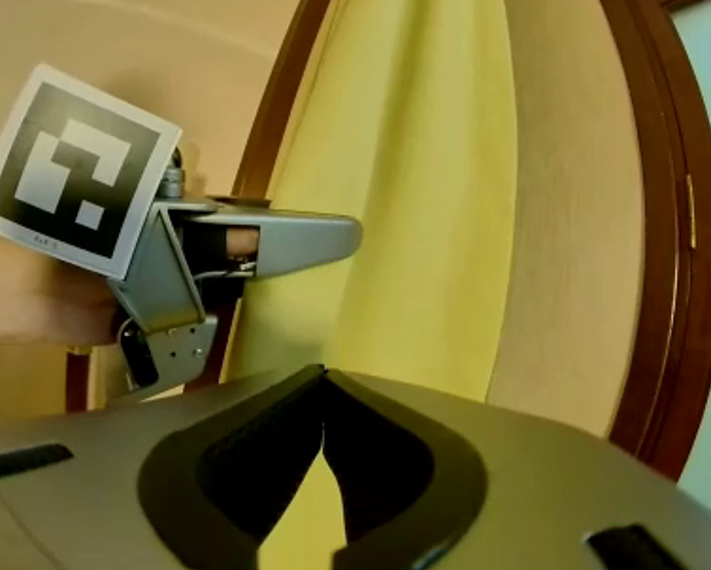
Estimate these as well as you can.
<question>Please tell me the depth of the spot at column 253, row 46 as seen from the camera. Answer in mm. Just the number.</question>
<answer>762</answer>
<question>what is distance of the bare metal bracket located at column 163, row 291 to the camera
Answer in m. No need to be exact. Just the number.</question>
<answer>0.11</answer>
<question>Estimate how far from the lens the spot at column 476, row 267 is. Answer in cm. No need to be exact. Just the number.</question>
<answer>21</answer>
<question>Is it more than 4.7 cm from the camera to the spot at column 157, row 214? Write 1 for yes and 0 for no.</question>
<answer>1</answer>
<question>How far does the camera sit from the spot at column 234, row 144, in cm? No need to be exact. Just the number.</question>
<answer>80</answer>
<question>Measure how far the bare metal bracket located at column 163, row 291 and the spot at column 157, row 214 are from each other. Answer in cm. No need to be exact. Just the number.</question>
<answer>3</answer>
